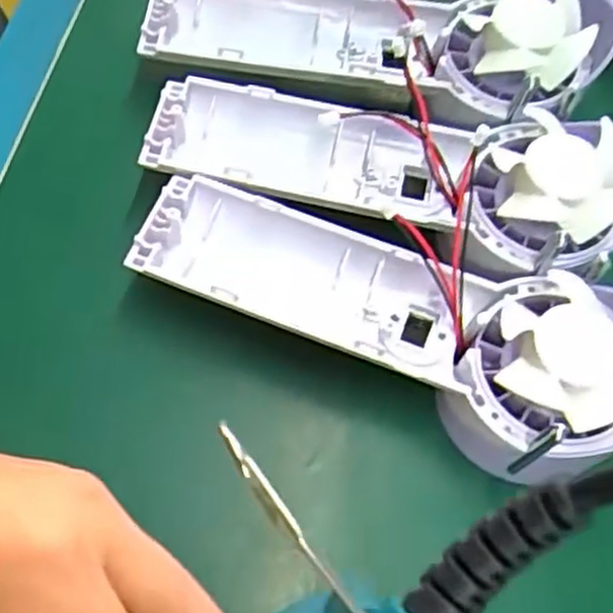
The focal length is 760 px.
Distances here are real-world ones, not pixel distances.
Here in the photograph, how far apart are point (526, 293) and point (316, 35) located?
14.0 cm

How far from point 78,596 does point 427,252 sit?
16.0 centimetres

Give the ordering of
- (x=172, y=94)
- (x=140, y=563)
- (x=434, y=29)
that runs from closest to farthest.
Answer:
(x=140, y=563)
(x=172, y=94)
(x=434, y=29)

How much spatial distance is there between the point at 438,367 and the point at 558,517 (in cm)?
14.0

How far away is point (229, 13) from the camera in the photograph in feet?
1.030

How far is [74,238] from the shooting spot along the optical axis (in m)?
0.342

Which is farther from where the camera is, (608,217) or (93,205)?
(93,205)

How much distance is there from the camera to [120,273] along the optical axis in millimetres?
347

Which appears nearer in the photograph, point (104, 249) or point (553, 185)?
point (553, 185)

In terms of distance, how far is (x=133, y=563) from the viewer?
17.9 cm

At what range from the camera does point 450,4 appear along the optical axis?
323 mm

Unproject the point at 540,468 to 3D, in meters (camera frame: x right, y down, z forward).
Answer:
(0.076, 0.053, 0.248)

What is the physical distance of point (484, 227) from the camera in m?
0.270

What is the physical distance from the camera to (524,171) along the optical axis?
266mm

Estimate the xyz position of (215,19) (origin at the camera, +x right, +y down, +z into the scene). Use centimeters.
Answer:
(-3.8, -11.7, 31.5)

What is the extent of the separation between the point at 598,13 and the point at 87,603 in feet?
0.874

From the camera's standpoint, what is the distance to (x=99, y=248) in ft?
1.124

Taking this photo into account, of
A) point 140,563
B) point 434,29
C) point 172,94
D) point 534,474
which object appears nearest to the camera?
point 140,563

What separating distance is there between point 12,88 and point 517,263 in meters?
1.209

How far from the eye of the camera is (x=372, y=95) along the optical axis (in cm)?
30.3

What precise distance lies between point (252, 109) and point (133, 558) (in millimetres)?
176

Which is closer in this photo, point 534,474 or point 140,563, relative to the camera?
point 140,563

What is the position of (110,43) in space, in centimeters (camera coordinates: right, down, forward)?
(-8.1, -10.9, 31.7)
